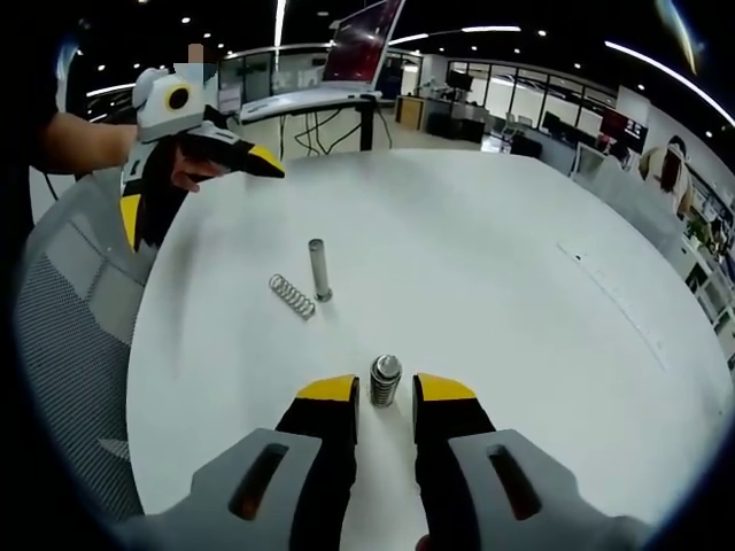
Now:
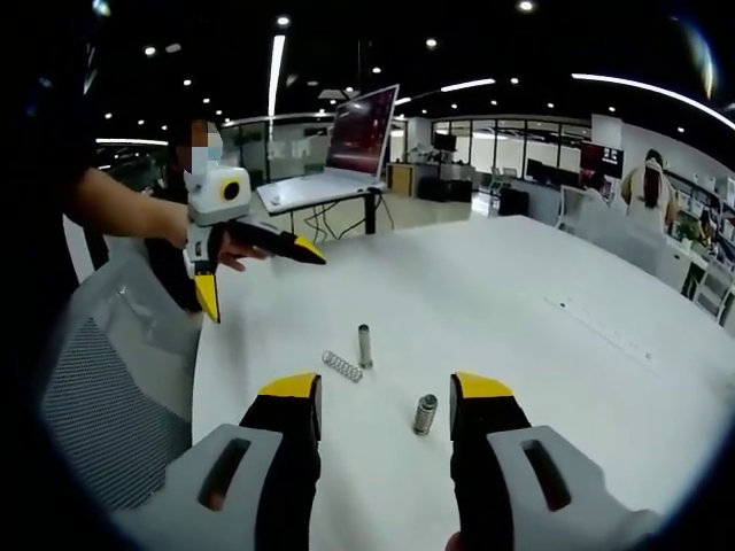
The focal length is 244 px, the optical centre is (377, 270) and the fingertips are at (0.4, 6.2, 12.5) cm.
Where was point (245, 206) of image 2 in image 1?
[196, 115]
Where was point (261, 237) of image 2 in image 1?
[214, 149]
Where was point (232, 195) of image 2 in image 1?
[179, 104]
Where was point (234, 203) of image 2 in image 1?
[182, 113]
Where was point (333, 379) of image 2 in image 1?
[279, 311]
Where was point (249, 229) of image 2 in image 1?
[202, 141]
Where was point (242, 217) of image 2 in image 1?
[194, 128]
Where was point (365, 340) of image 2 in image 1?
[320, 260]
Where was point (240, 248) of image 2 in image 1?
[196, 166]
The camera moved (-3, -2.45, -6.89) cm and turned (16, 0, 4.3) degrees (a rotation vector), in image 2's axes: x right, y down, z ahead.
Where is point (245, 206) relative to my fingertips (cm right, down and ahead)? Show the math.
Same point in image 1: (196, 115)
Lens distortion: too large to triangulate
Depth ≈ 25.1 cm
Right of the camera ≈ -15.7 cm
Down from the camera ≈ -7.7 cm
From the fingertips = (right, down, depth) - fingertips = (-15.7, -7.7, 25.1) - (0.4, 6.2, 12.5) = (-16.1, -13.9, 12.6) cm
Between the fingers? no
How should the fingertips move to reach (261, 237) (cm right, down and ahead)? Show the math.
Same point in image 1: (214, 149)
Lens distortion: too large to triangulate
Depth ≈ 27.9 cm
Right of the camera ≈ -14.6 cm
Down from the camera ≈ -4.2 cm
From the fingertips = (right, down, depth) - fingertips = (-14.6, -4.2, 27.9) - (0.4, 6.2, 12.5) = (-15.0, -10.4, 15.4) cm
Between the fingers? no
